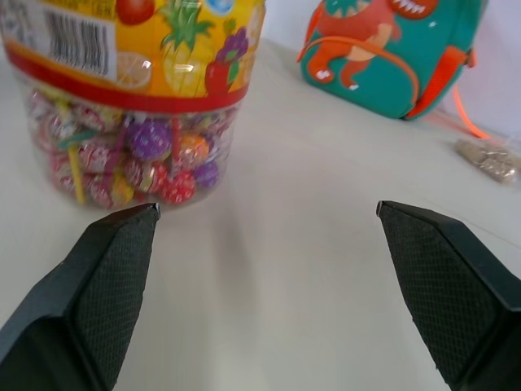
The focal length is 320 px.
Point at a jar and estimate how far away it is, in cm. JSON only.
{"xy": [133, 98], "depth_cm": 15.6}
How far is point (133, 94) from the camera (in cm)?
15.4
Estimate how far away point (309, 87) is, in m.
0.547
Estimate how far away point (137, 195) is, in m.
0.204
